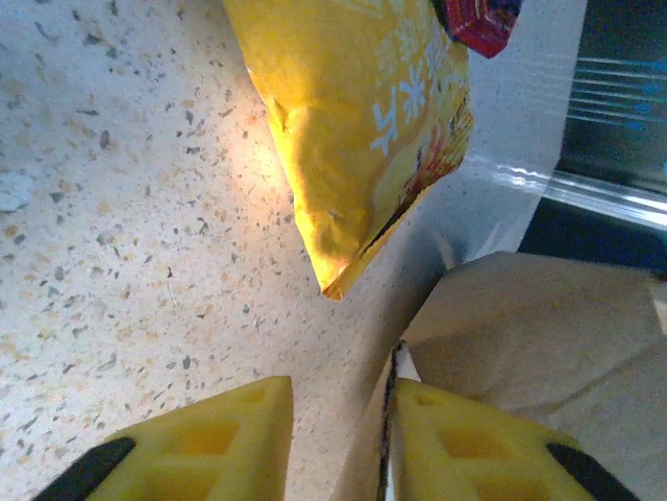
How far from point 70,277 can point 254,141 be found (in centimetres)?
5.9

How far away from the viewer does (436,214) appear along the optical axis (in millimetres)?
272

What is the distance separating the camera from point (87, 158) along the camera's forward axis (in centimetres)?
8.3

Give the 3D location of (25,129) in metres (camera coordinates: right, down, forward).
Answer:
(-0.056, -0.022, 0.073)

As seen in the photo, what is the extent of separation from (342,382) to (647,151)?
59.3cm

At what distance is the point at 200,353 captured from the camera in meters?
0.13

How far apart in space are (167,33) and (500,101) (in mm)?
275

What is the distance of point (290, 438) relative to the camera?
0.304ft

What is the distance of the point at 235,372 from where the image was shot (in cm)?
15.1

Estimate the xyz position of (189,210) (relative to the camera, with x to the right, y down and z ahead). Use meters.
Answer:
(-0.038, -0.011, 0.108)

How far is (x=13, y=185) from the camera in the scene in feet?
0.24

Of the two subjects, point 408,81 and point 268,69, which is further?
point 408,81

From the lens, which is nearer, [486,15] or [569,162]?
[486,15]

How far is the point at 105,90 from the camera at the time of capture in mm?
81

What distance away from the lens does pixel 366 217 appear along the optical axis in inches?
5.01

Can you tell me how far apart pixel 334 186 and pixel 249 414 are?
0.07 m

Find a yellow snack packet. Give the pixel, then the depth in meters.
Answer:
(354, 116), 0.106 meters

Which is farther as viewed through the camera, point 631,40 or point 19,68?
point 631,40
